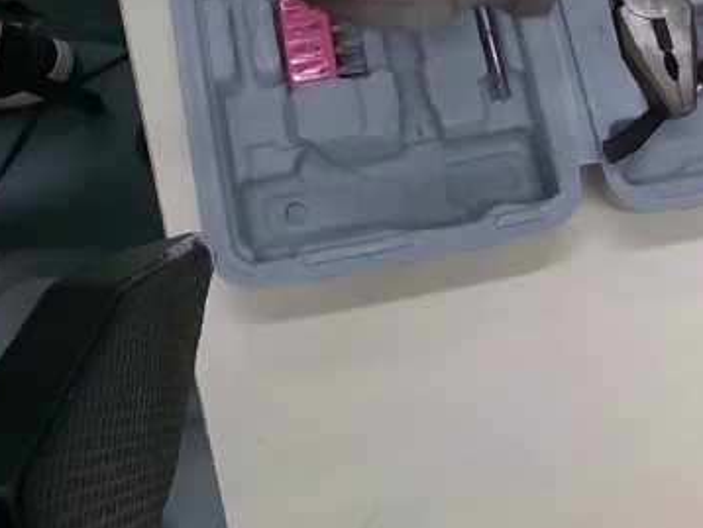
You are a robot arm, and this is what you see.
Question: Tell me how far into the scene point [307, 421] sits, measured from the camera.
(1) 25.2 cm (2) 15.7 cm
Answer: 1

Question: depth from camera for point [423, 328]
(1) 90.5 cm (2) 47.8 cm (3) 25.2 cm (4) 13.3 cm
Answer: 3

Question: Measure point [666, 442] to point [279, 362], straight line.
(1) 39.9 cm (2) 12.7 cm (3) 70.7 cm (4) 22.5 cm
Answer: 2

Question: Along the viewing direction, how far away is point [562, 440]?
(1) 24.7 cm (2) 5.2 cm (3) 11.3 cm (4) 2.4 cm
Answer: 1

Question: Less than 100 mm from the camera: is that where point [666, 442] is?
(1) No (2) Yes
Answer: 1

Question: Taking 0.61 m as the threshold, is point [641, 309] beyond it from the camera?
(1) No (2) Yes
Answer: 1

